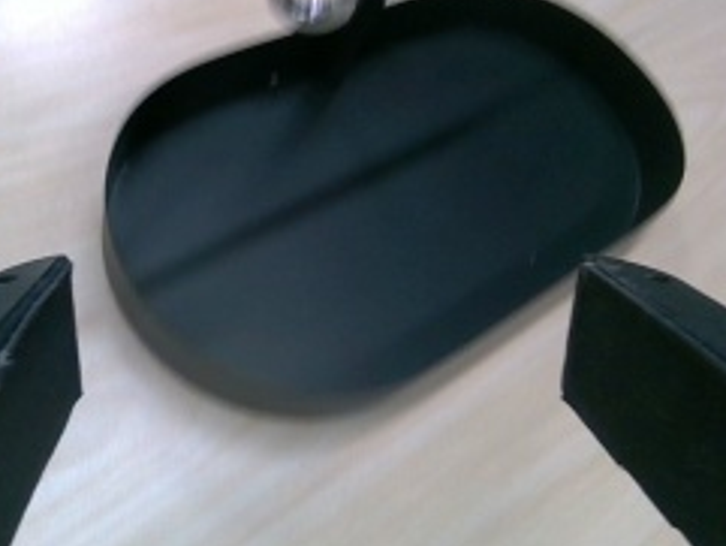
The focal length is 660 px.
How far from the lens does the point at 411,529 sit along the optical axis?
0.770ft

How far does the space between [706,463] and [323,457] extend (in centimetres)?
17.1

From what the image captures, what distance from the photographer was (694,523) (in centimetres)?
7.9

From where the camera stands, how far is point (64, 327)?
8.5 centimetres

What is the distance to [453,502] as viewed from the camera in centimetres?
24.5

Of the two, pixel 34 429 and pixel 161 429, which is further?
pixel 161 429

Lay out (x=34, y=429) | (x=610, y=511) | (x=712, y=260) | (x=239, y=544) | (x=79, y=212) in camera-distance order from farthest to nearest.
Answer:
(x=712, y=260), (x=610, y=511), (x=79, y=212), (x=239, y=544), (x=34, y=429)

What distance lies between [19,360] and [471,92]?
0.311 meters

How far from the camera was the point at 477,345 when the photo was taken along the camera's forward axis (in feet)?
0.920

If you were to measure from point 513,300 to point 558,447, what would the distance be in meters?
0.062

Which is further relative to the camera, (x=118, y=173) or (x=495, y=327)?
(x=495, y=327)

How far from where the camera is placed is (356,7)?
28.3 cm

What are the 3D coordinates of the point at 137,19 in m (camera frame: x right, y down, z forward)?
(-0.107, -0.121, 0.295)

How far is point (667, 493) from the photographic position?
83mm

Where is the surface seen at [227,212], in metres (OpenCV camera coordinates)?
(-0.056, -0.025, 0.262)

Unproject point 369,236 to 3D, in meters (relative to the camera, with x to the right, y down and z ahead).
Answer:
(0.002, -0.016, 0.284)

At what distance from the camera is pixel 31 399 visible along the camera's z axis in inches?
2.96

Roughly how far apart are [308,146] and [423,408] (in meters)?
0.124

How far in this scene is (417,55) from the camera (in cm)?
34.7

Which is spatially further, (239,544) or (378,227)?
(378,227)

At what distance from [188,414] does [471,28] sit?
0.267m

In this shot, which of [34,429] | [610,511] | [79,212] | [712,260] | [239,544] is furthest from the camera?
[712,260]

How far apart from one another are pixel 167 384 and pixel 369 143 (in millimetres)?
148
